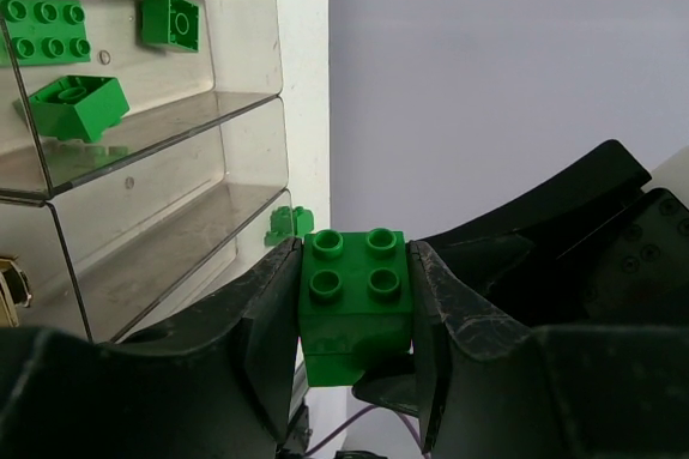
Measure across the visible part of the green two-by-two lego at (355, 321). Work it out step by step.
Physical span ≈ 4.5 cm
Edge pixels: (353, 233), (357, 381)
Span in the image = √((357 - 353)² + (381 - 233)²) = 148 px
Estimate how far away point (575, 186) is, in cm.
17.8
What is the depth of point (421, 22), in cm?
66.7
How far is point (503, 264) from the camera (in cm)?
17.9
